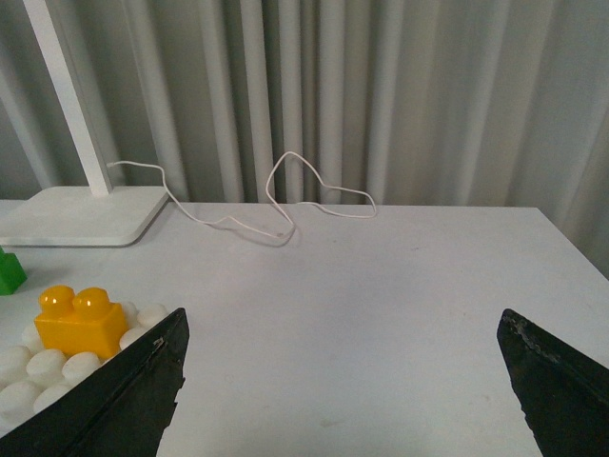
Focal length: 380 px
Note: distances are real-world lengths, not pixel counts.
Distance (the point at (540,396), the point at (404,293))	13.0 inches
distance between the point at (294,176) and the point at (133,262)	10.1 inches
distance from camera to the point at (404,293)	16.0 inches
distance camera to the point at (133,262)	18.2 inches
point-to-point distance the point at (137,30)–the point at (475,107)	18.8 inches
further back: the point at (325,313) or the point at (137,30)	the point at (137,30)
range to the point at (540,396)	3.3 inches
